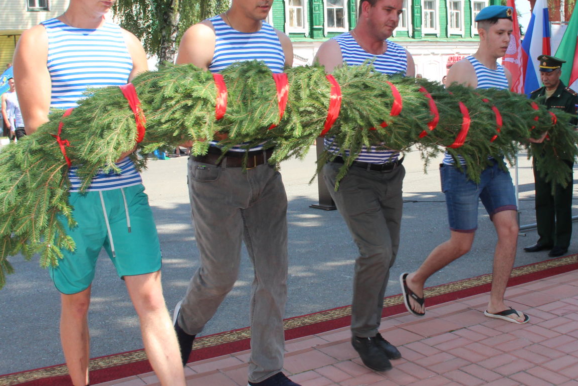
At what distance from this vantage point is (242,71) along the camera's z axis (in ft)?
9.87

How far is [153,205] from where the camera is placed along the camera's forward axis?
974 centimetres

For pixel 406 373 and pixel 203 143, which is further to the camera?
pixel 406 373

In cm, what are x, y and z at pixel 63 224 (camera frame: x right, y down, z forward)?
(-87, 12, 289)

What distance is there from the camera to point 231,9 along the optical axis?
339 cm

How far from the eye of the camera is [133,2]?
72.9 ft

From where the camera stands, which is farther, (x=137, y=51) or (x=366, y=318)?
(x=366, y=318)

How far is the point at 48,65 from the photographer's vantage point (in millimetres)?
2922

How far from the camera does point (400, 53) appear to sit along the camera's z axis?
157 inches

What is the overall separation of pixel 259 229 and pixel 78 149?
0.98 meters

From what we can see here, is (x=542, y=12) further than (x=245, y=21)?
Yes

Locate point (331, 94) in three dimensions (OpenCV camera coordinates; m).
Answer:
(0.18, -0.42, 3.07)

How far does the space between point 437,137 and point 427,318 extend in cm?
155

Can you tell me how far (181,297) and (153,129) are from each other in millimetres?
2969

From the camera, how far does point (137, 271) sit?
3.02 metres

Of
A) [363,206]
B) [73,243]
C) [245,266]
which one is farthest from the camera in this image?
[245,266]

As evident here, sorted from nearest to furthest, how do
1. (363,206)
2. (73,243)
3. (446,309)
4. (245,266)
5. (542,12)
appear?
1. (73,243)
2. (363,206)
3. (446,309)
4. (245,266)
5. (542,12)

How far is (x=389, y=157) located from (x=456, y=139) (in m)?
0.39

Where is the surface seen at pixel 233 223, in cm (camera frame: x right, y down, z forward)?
(-25, 13, 330)

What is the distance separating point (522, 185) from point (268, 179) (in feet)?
26.5

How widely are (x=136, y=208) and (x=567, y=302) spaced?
10.0 feet

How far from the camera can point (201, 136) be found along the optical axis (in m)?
2.83

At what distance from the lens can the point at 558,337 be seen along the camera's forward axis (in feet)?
13.5
